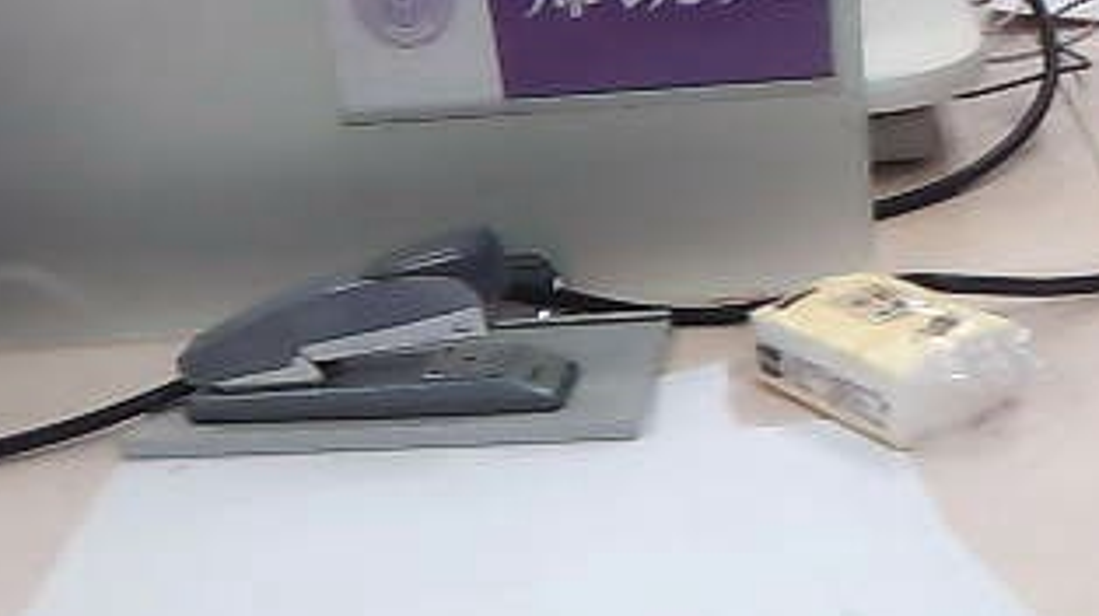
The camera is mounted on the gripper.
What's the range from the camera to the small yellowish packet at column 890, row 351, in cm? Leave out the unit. 48.7
